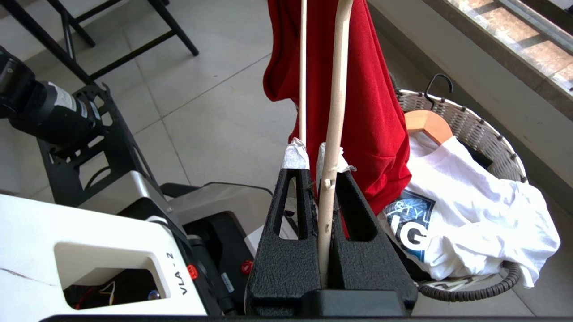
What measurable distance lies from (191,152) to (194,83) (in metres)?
0.297

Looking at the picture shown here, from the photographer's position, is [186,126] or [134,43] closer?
[186,126]

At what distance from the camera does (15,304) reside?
18.4 cm

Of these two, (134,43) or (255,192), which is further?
(134,43)

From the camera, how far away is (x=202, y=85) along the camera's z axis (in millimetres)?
1118

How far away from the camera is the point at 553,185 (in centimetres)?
73.1

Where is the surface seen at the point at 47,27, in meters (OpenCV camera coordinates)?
(-0.955, -0.527, 1.137)

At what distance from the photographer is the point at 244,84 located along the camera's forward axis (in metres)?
1.078

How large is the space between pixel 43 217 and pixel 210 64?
100.9 cm

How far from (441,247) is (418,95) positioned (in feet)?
0.962

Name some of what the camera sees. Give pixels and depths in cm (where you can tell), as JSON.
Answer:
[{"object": "wooden hanger", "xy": [429, 125]}, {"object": "basket", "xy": [470, 122], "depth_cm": 53.2}, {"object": "white shirt", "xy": [483, 201], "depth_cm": 44.6}, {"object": "garment", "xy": [376, 112]}]

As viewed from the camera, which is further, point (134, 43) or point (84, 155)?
point (134, 43)

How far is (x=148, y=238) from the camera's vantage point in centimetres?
36.2

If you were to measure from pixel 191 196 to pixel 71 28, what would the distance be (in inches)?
44.61

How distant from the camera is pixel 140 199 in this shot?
1.404 ft

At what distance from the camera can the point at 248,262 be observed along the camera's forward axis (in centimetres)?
57.8

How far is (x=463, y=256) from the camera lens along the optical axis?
16.10 inches

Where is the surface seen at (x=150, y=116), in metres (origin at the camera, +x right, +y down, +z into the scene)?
(-0.531, -0.171, 1.109)
